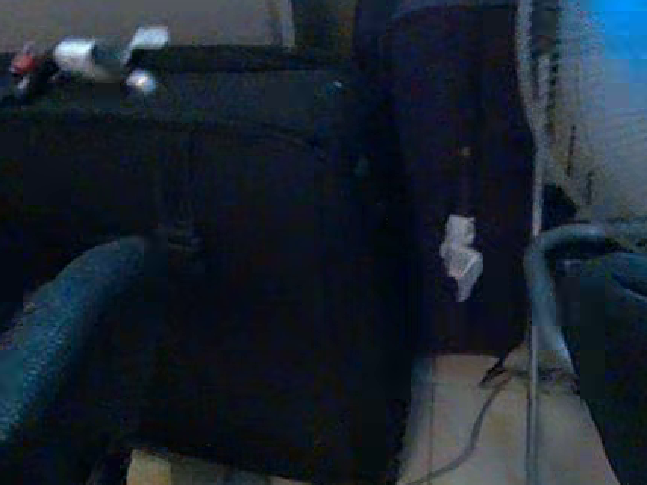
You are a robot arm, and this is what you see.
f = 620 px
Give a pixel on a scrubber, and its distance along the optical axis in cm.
I don't see a scrubber.
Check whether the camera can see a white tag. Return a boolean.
True
